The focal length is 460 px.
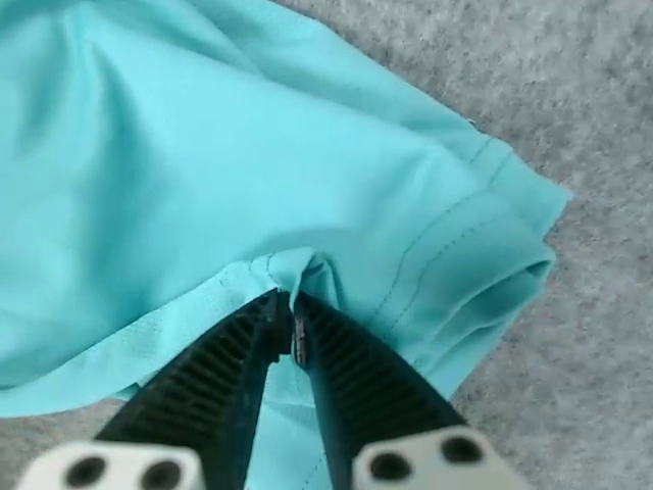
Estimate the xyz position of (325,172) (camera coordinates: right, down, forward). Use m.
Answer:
(0.002, -0.019, 0.133)

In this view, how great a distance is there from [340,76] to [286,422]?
11.7 centimetres

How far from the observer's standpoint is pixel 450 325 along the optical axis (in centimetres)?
13.9

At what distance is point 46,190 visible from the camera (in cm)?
13.9

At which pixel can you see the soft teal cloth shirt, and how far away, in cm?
(205, 174), 13.9 cm

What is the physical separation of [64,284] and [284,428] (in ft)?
0.287

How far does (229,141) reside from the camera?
5.29 inches

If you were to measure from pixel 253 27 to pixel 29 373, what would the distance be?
0.438ft

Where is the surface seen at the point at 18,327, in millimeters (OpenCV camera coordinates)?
(-97, 29, 150)

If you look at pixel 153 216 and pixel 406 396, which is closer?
pixel 406 396

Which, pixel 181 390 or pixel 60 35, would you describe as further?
pixel 60 35

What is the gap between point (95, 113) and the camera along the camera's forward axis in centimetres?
13.2

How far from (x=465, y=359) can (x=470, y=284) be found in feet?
0.102

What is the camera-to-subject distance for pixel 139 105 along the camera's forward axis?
133mm

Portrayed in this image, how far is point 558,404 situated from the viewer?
18.5 cm

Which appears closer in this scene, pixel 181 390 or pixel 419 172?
pixel 181 390

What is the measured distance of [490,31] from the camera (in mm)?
131

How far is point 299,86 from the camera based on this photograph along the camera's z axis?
0.437 feet
